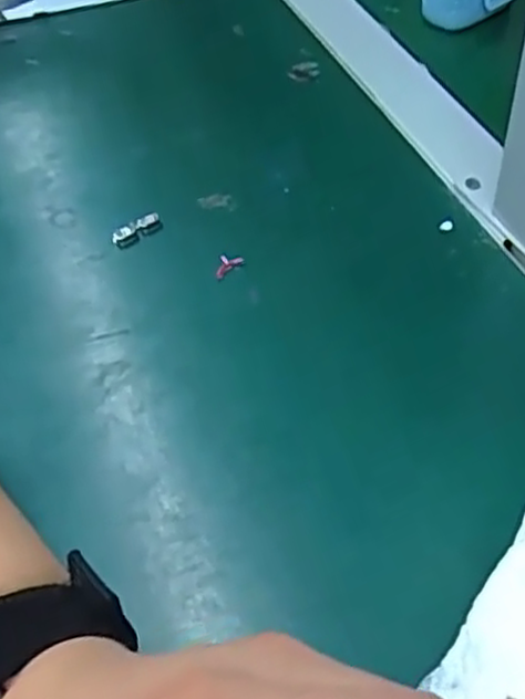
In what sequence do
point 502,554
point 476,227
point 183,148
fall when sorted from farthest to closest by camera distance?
point 183,148 → point 476,227 → point 502,554

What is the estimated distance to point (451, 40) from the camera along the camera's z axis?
1.705 feet

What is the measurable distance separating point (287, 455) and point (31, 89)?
307mm

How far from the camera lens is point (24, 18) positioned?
21.27 inches

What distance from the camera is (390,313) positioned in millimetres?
340

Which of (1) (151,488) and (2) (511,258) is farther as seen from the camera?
(2) (511,258)

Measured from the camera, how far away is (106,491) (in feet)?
0.98

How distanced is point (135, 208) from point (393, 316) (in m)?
0.14

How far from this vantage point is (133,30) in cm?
53.2

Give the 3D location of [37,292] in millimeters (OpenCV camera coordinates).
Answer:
(-104, -27, 373)

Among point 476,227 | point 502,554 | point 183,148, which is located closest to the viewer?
point 502,554

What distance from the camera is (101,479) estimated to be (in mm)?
304

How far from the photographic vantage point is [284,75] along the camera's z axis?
1.567ft

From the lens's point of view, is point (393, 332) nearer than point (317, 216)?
Yes

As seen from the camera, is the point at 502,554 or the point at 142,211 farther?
the point at 142,211

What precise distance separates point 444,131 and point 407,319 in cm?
38.0

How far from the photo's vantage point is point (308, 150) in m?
0.42

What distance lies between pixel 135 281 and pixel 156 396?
6.9 centimetres

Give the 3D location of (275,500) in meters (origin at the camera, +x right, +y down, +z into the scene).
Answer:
(0.005, 0.056, 0.299)

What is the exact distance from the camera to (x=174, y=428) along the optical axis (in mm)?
317

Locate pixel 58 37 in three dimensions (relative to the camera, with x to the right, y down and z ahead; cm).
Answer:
(-13.5, -20.7, 52.9)

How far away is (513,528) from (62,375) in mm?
188

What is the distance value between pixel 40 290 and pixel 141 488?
0.401 ft
